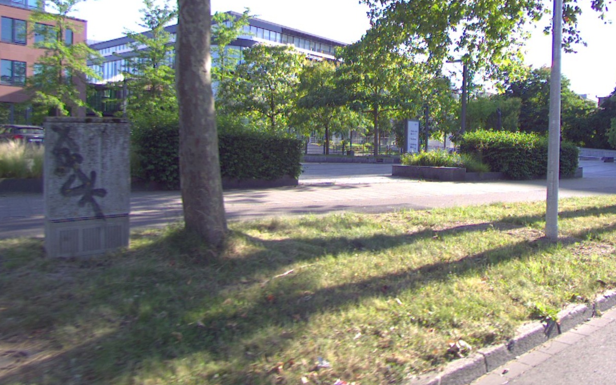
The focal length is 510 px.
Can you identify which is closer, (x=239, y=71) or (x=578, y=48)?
(x=578, y=48)

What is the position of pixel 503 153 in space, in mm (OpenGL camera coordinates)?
(7286, 1380, -18546)

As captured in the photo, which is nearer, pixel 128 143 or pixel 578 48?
pixel 128 143

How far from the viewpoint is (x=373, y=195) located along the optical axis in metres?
11.4

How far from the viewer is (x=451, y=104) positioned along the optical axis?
39.6m

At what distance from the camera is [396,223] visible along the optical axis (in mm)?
7527

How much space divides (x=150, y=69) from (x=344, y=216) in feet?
89.4

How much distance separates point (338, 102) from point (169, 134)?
17044 mm

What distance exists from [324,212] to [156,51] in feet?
93.2

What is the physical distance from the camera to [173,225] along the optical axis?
5.55 meters

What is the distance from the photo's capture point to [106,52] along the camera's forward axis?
72071mm

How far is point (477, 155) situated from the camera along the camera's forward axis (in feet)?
62.5

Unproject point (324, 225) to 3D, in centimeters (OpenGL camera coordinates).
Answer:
(25, -45, -736)

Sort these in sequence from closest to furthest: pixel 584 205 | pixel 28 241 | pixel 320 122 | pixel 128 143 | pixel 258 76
pixel 128 143, pixel 28 241, pixel 584 205, pixel 320 122, pixel 258 76

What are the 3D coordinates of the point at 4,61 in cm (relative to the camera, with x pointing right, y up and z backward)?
(-2797, 1172, -4774)

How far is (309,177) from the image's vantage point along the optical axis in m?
15.6

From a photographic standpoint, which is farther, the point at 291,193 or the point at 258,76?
the point at 258,76

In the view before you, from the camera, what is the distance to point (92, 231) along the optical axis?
5.30 metres

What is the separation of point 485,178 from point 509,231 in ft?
34.7

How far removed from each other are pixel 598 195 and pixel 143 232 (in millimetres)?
10941

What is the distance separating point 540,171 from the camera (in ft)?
62.8

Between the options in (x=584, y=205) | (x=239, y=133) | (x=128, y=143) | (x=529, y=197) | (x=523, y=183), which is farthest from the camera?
(x=523, y=183)

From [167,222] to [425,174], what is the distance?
1329cm
